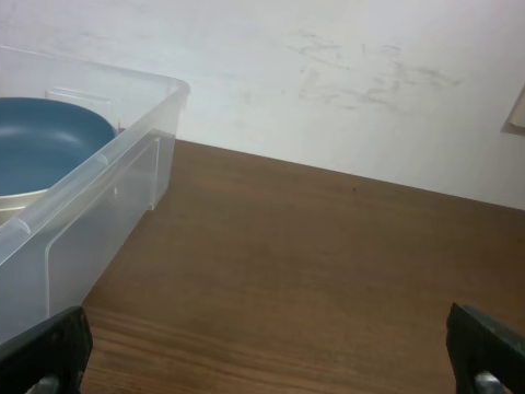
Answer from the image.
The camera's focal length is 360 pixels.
The lateral correction needed for the blue bowl at x=28, y=137 is to the left.
The blue bowl at x=28, y=137 lies at roughly forty-three centimetres from the camera.
In the gripper's forward direction, the gap from the tips to the container at x=46, y=255 measures ten centimetres.
Measured sideways from the fingers, the position of the container at x=46, y=255 is thirteen centimetres to the left.
